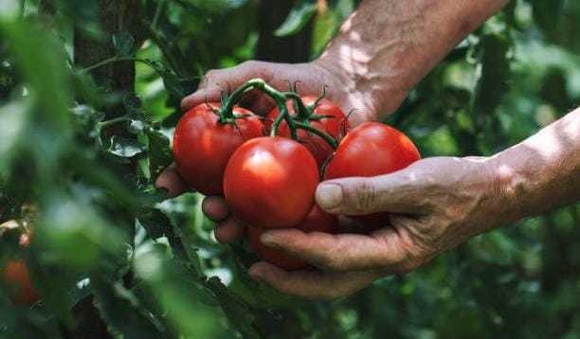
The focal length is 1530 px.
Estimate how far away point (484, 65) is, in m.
1.333
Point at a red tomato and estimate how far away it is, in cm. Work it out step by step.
Pixel: (371, 158)
Edge pixels: (353, 218), (391, 127)
Size in pixels = √((391 − 353)² + (218 − 127)²) = 99 px
True size ≈ 6.5 cm
Distance = focal length × true size ÷ size in pixels = 1530 × 6.5 ÷ 99 = 100.5 cm
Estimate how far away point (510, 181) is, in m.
1.084
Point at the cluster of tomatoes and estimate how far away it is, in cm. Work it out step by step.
Pixel: (281, 162)
Edge pixels: (177, 164), (418, 158)
Size in pixels = √((418 − 177)² + (164 − 158)²) = 241 px
True size ≈ 16.0 cm
Distance = focal length × true size ÷ size in pixels = 1530 × 16.0 ÷ 241 = 101.6 cm
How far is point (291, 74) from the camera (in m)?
1.187
